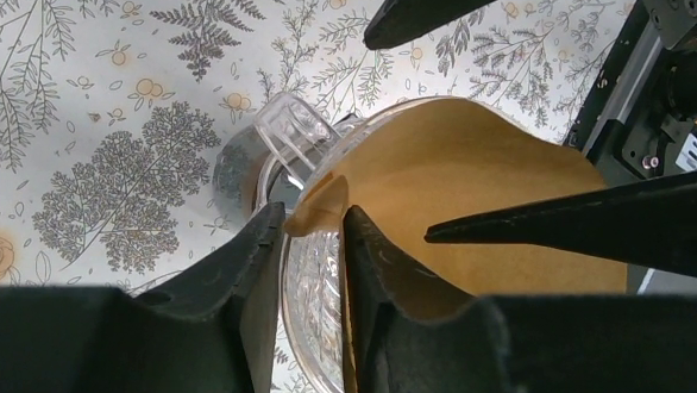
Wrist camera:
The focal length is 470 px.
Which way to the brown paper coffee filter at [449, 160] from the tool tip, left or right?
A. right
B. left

A

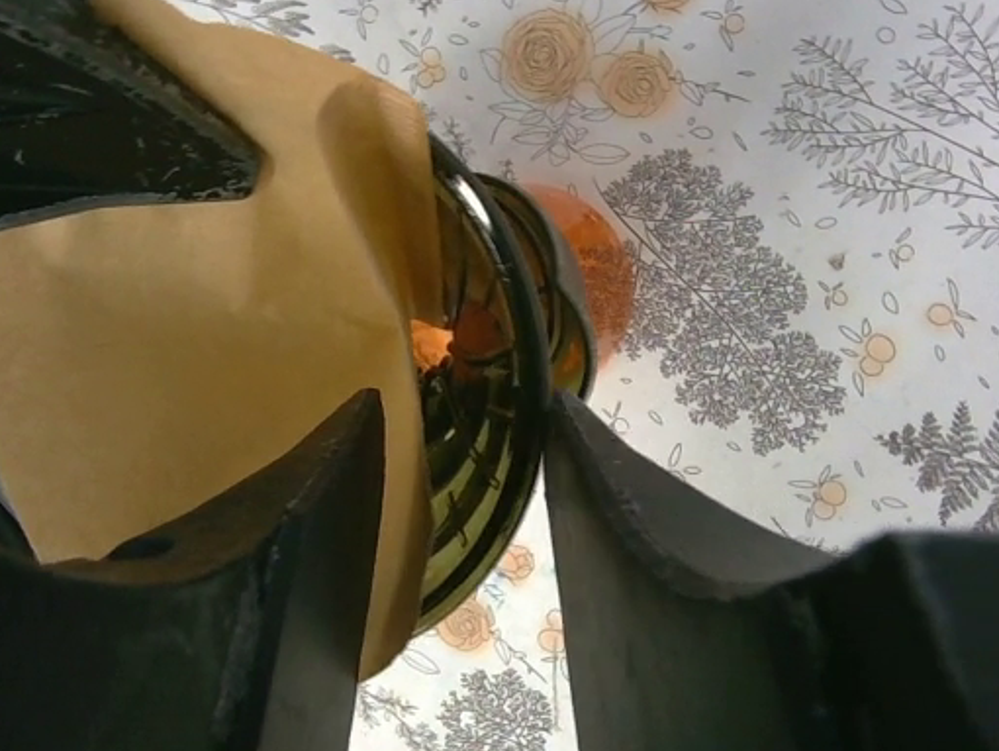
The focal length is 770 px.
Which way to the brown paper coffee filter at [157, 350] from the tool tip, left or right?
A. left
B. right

A

